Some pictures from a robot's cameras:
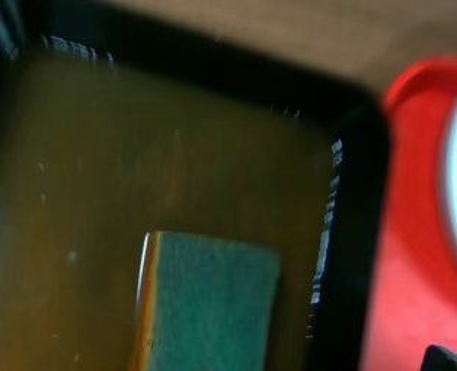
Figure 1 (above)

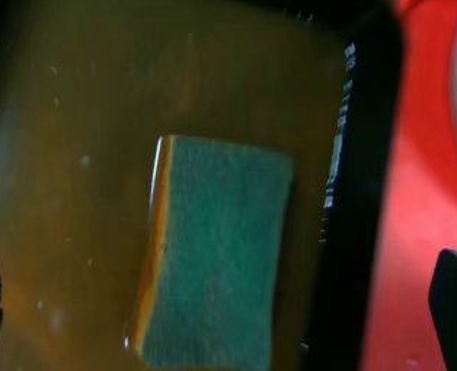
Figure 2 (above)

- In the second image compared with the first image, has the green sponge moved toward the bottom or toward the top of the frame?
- Toward the top.
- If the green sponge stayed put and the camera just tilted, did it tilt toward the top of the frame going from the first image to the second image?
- No.
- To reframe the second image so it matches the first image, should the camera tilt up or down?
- Up.
